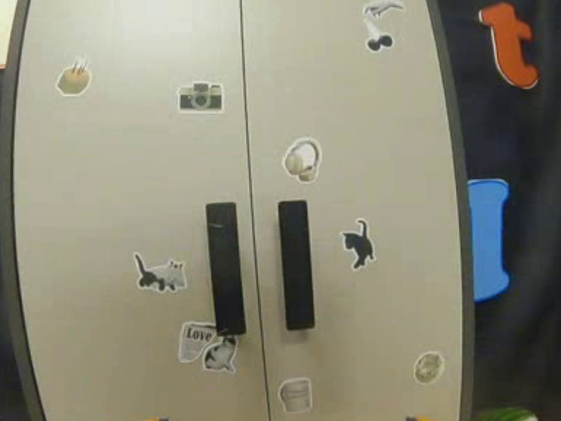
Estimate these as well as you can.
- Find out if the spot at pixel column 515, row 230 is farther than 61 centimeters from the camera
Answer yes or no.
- Yes.
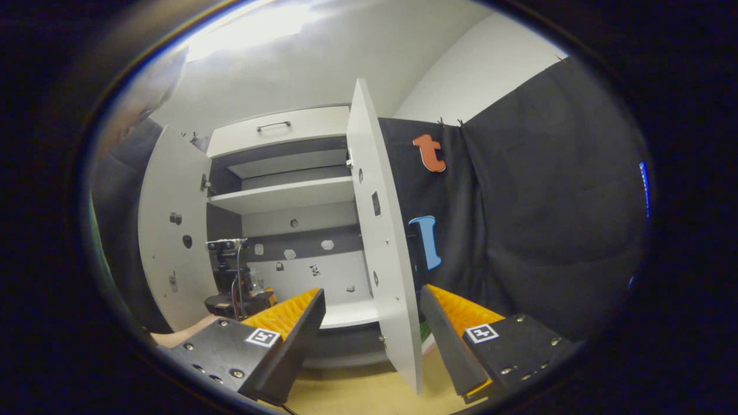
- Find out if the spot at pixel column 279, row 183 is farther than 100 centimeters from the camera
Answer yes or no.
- No.
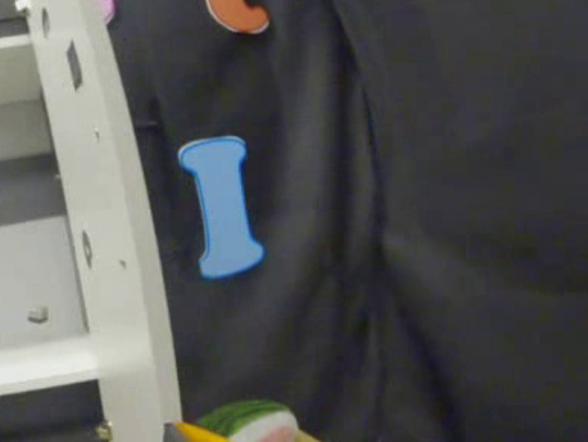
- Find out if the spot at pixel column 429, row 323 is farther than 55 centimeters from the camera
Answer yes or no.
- Yes.
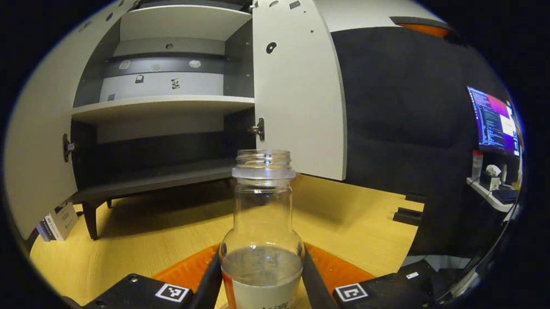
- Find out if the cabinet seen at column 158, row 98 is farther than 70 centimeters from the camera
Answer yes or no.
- No.
